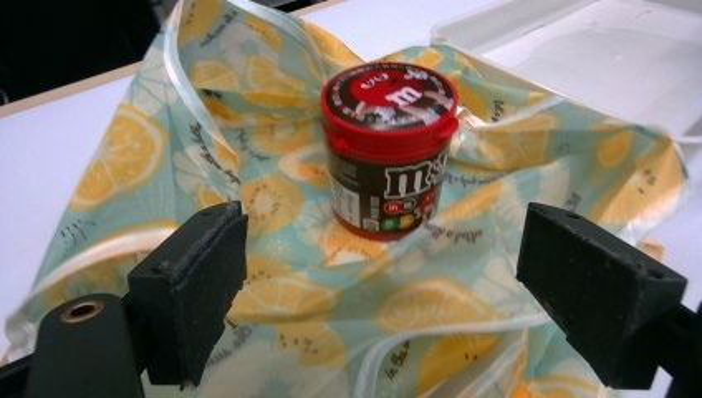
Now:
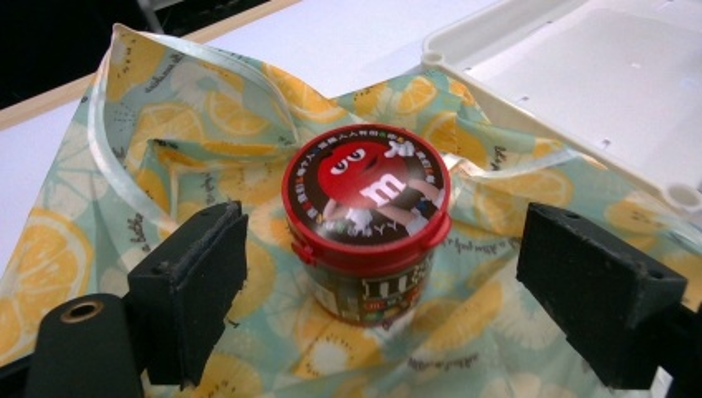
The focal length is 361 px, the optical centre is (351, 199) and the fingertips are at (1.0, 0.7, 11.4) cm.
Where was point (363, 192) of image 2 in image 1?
[388, 96]
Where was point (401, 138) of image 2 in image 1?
[417, 69]
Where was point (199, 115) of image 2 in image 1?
[238, 77]
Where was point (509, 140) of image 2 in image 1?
[506, 94]
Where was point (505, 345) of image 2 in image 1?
[505, 228]
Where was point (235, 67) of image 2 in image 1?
[279, 22]
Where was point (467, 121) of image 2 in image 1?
[470, 78]
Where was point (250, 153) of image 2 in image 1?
[283, 104]
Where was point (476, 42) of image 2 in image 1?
[477, 36]
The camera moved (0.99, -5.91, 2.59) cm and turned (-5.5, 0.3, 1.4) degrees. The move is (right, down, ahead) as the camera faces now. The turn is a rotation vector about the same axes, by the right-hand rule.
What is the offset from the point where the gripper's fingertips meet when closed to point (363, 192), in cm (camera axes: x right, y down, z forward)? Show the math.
In image 1: (388, 96)
Lens distortion: small
Without the rotation = (388, 96) rotated by (5.5, -0.3, -1.4) degrees = (384, 57)
Parallax in y = 57 - 192 = -135 px
Pixels from centre = 57 - 199 = -142 px
Depth = (focal length * move down - pixels from centre * move ahead) / parallax = (361 * (-5.91) - (-142) * 2.59) / (-135) = (-2133.51 - (-367.78)) / (-135) = -1765.73 / (-135) = 13.1 cm
Right of the camera = (x - centre x) * depth / focal length = (363 - 351) * 13.1 / 361 = 0.4 cm
Down from the camera = (y - centre y) * depth / focal length = (192 - 199) * 13.1 / 361 = -0.3 cm
Offset = (right, down, depth) - fingertips = (0.4, -0.3, 13.1) - (1.0, 0.7, 11.4) = (-0.6, -1.0, 1.7) cm
Is that point where the fingertips would close? no
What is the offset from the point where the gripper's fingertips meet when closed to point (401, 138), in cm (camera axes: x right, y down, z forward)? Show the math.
In image 1: (417, 69)
Lens distortion: small
Without the rotation = (417, 69) rotated by (5.5, -0.3, -1.4) degrees = (414, 27)
Parallax in y = 27 - 138 = -111 px
Pixels from centre = 27 - 199 = -172 px
Depth = (focal length * move down - pixels from centre * move ahead) / parallax = (361 * (-5.91) - (-172) * 2.59) / (-111) = (-2133.51 - (-445.48)) / (-111) = -1688.03 / (-111) = 15.2 cm
Right of the camera = (x - centre x) * depth / focal length = (401 - 351) * 15.2 / 361 = 2.1 cm
Down from the camera = (y - centre y) * depth / focal length = (138 - 199) * 15.2 / 361 = -2.6 cm
Offset = (right, down, depth) - fingertips = (2.1, -2.6, 15.2) - (1.0, 0.7, 11.4) = (1.1, -3.3, 3.8) cm
Is that point where the fingertips would close? no
